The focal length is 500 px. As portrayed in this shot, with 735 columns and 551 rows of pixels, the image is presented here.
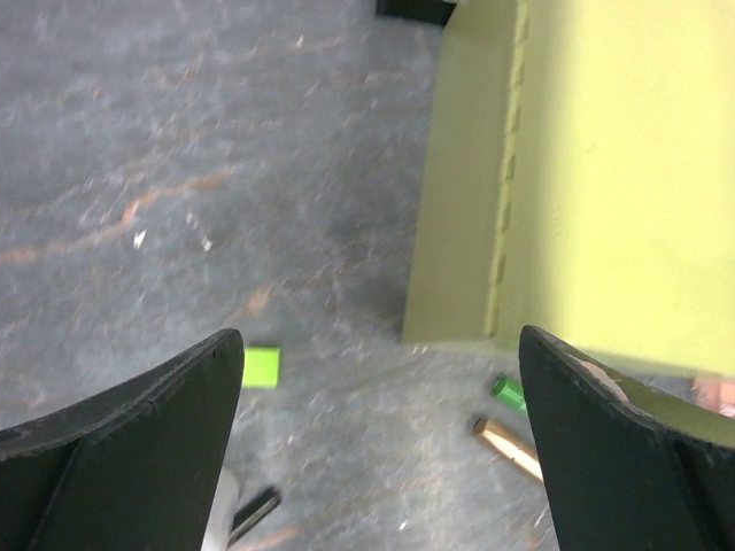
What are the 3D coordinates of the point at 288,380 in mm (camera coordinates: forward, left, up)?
(372, 58, -78)

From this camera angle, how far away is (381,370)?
1.261 feet

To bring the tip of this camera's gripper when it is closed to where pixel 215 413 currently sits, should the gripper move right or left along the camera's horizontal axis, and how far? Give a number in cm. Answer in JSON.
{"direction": "left", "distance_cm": 4.1}

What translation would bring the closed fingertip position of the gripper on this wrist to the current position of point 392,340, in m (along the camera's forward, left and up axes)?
(0.240, -0.016, -0.032)

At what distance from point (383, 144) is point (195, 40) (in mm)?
169

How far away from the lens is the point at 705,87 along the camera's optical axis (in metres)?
0.243

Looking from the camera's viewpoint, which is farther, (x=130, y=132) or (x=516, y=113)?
(x=130, y=132)

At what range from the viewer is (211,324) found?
36.8cm

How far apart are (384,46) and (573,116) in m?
0.259

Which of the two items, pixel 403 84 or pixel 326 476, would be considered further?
pixel 403 84

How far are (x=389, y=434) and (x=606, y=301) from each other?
8.73 inches

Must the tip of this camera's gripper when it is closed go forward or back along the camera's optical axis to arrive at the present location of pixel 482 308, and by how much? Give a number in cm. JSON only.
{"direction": "forward", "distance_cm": 8.4}

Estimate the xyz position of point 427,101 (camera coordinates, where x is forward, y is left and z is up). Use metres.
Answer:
(0.425, -0.052, 0.149)

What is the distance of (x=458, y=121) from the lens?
1.098 ft

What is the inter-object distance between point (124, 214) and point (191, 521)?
31.1 centimetres

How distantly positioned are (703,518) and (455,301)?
219mm

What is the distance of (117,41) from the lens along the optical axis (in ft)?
1.270

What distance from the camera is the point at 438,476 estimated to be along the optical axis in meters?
0.380

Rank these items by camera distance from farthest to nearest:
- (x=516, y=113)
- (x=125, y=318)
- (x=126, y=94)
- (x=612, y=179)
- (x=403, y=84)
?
(x=403, y=84) > (x=126, y=94) > (x=125, y=318) > (x=516, y=113) > (x=612, y=179)

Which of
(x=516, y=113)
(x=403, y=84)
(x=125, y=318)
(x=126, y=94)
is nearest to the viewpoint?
(x=516, y=113)

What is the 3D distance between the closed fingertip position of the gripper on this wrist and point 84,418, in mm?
83

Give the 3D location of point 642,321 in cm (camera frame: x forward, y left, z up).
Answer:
(21.1, -12.0, -2.0)

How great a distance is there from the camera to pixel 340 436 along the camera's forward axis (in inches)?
14.64

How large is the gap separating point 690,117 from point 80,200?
389mm

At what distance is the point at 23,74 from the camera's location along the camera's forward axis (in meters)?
0.372

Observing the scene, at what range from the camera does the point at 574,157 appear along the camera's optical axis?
0.210 meters

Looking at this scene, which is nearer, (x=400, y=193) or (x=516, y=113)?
(x=516, y=113)
